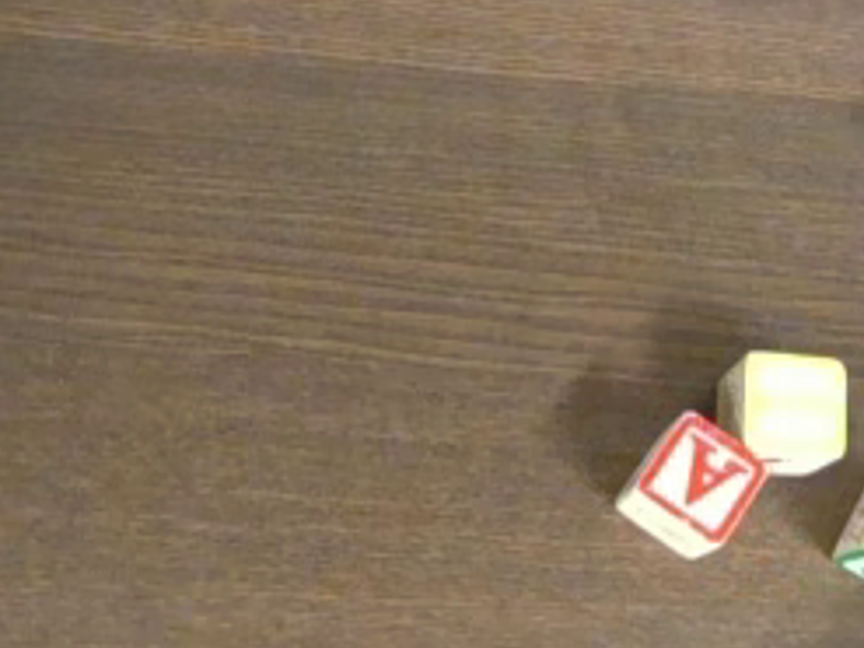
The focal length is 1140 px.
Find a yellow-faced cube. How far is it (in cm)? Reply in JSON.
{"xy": [778, 390], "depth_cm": 33.6}
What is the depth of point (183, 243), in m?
0.36
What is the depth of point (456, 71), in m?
0.39
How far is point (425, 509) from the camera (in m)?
0.35
